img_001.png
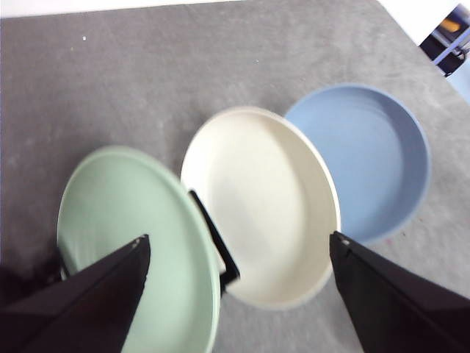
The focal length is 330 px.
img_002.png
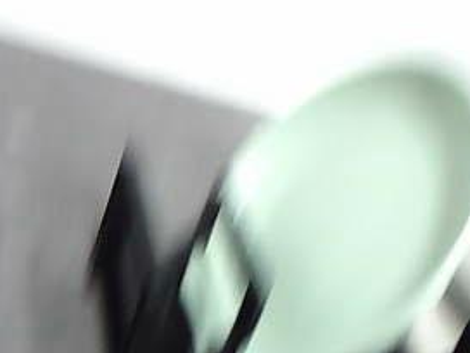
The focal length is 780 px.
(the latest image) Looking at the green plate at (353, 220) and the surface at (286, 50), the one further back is the surface at (286, 50).
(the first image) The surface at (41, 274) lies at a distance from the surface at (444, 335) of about 15.0 inches.
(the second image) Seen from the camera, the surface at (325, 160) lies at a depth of 18.1 inches.
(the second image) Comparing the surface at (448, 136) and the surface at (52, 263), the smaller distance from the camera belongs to the surface at (448, 136).
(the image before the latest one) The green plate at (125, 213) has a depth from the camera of 11.7 inches.
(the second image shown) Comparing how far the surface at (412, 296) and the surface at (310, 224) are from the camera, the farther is the surface at (310, 224).
